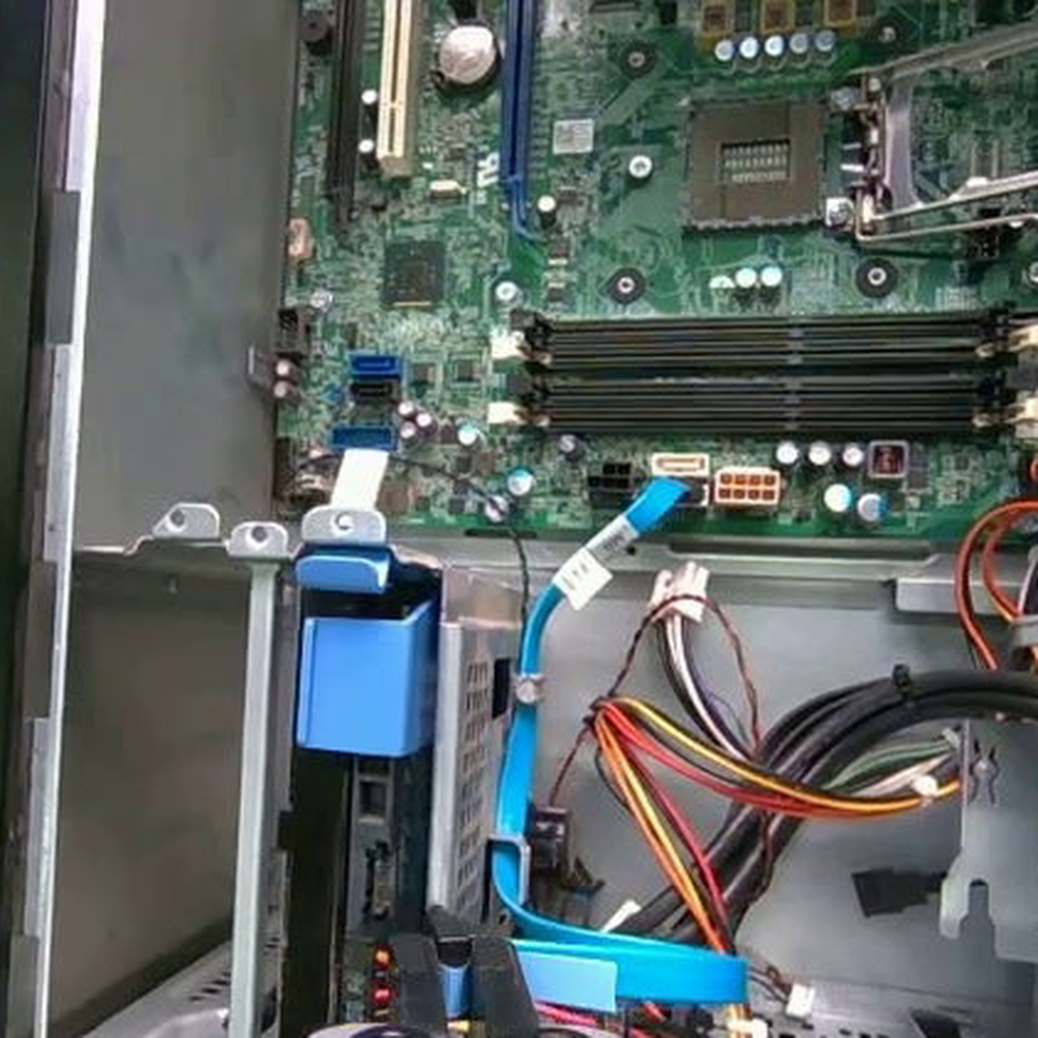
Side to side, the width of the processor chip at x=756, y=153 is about 40 mm.
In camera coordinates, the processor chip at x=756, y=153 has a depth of 302 mm.
